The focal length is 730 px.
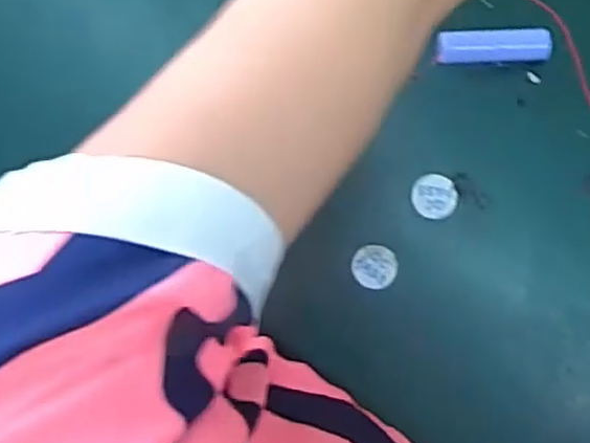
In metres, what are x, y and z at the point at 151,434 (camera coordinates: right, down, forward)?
(-0.035, 0.052, 0.186)

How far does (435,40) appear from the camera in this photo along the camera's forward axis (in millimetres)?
438

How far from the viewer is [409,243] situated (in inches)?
18.28

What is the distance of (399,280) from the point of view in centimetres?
46.8

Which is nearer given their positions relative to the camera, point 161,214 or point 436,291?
point 161,214

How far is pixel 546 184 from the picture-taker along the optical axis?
0.454 meters

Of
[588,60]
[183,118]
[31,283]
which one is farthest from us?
[588,60]

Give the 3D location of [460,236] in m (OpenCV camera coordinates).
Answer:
(0.107, 0.009, 0.463)

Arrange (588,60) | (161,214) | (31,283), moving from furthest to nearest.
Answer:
(588,60) > (161,214) > (31,283)

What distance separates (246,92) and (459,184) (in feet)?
0.786

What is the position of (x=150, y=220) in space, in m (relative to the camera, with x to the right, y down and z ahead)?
(-0.039, 0.000, 0.204)

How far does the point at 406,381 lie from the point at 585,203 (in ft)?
0.536

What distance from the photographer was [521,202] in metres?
0.457

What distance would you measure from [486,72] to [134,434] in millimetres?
338

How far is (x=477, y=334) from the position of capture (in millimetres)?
466

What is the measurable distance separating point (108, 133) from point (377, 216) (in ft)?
0.843

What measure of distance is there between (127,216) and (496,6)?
1.048ft

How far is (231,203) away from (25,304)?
62 millimetres

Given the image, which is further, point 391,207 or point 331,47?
point 391,207

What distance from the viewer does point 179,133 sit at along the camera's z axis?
0.239 metres

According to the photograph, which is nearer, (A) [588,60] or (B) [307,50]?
(B) [307,50]

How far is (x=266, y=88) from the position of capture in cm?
24.6

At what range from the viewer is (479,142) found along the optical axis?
45.5cm
